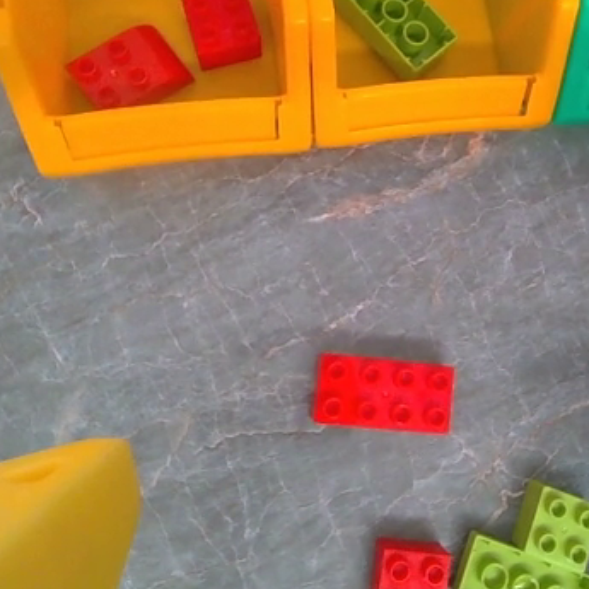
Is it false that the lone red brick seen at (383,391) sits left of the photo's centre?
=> yes
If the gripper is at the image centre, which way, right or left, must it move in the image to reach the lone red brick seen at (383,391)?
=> right
